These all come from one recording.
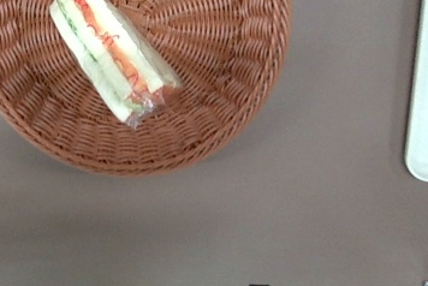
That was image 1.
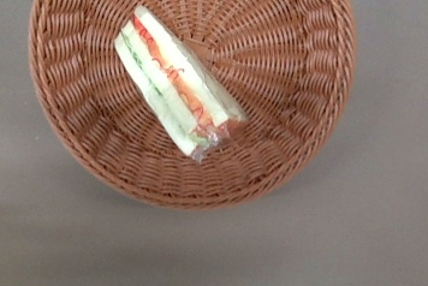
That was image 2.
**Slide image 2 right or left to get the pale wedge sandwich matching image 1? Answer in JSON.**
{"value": "left"}

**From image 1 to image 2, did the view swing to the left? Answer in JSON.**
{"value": "yes"}

